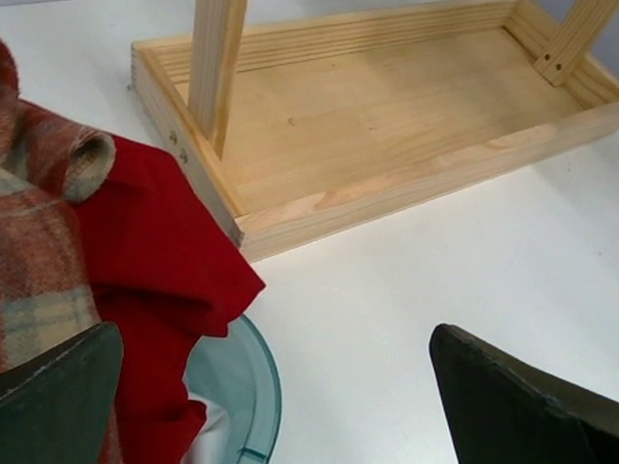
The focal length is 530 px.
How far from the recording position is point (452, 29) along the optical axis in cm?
73.5

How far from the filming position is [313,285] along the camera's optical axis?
459 mm

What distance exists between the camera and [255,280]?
1.202 feet

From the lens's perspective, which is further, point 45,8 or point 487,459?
point 45,8

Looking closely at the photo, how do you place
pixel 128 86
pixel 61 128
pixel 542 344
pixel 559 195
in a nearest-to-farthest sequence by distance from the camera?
pixel 61 128
pixel 542 344
pixel 128 86
pixel 559 195

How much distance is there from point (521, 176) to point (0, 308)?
572mm

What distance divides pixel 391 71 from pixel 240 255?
0.392 meters

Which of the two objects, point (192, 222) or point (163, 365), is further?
point (192, 222)

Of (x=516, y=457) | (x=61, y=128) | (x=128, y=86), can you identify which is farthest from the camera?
(x=128, y=86)

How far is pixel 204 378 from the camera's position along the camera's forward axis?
1.072ft

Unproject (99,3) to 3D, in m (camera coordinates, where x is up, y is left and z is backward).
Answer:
(0.258, 0.237, -0.605)

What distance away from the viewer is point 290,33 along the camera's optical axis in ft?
1.932

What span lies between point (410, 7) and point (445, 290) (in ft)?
1.229

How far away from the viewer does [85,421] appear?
0.377ft

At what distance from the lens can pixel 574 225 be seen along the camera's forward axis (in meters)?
0.597

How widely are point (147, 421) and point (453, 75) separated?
0.595 m

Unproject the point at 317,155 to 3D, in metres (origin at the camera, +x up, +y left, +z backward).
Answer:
(0.076, -0.008, -0.547)

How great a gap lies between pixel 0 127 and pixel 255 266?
238mm

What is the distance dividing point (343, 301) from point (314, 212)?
81 millimetres

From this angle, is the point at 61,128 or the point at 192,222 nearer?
the point at 61,128

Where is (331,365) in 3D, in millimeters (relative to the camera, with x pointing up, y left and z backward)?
(-107, -17, -420)

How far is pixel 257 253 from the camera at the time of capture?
17.61 inches

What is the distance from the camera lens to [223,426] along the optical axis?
30.5 centimetres
